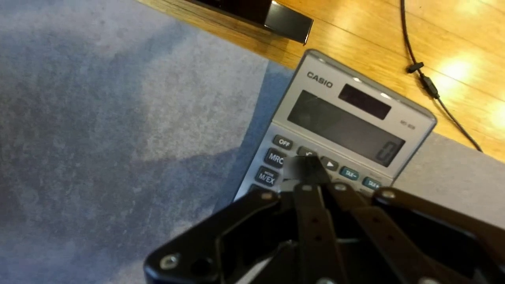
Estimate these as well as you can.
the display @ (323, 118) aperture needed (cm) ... 2.2
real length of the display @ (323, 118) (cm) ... 8.2
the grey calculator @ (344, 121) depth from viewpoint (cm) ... 19.9
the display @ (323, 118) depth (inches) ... 7.8
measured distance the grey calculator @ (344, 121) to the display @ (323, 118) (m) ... 0.015
